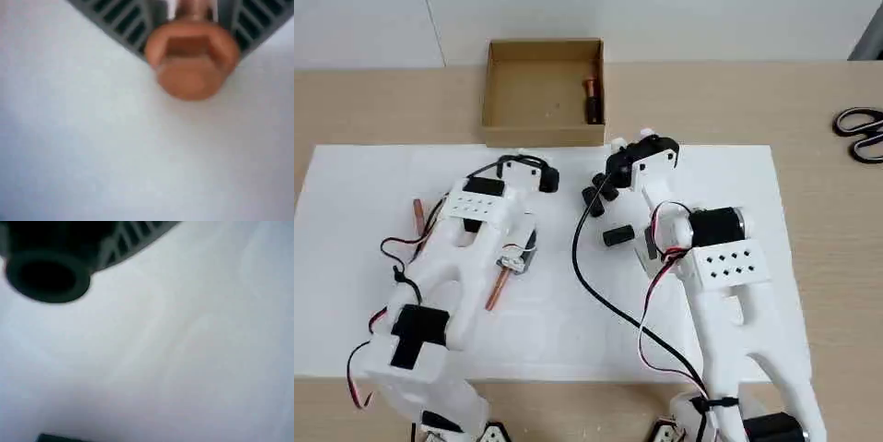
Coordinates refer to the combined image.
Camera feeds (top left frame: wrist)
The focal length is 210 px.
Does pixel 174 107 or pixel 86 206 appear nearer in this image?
pixel 174 107

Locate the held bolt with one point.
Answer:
(192, 60)

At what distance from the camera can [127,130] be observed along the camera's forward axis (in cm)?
13.5

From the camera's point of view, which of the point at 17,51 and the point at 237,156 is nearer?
the point at 17,51

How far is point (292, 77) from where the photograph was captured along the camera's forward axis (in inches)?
4.71

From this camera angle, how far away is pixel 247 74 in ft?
0.386

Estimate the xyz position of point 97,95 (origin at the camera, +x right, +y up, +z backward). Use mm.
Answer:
(-29, 9, -120)

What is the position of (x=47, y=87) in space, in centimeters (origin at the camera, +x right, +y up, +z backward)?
(-5.5, 1.3, -11.6)

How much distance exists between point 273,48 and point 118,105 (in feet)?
0.296

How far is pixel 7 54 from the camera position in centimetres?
10.4

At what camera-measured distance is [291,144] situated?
0.489ft

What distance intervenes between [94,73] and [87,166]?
74 millimetres

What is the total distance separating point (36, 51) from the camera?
0.343 ft

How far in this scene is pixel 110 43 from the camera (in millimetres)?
104

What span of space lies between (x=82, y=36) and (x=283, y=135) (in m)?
0.144

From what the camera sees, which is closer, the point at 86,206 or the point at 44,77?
the point at 44,77

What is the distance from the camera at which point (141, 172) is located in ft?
0.518

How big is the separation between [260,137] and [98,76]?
0.378ft
